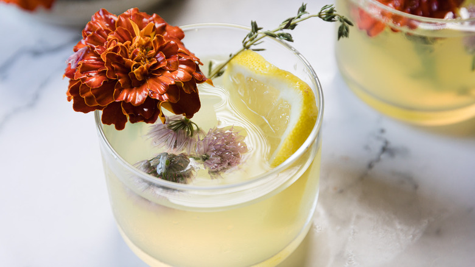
Prompt: How wide does the glass rim located at <255, 178> measure? Roughly is fine.
Response: 7 centimeters

Prompt: How wide is the orange marigold flower located at <133, 69> where the fingers would close on it? Roughly is fine.
Response: 5 centimeters

Prompt: Would a ruler show the lemon wedge located at <273, 102> as wider than 5 centimeters? Answer yes or no.
Response: no

Prompt: How far into the scene is the orange marigold flower located at <133, 69>, counting from the camera? Roughly is fine.
Response: 27 centimeters

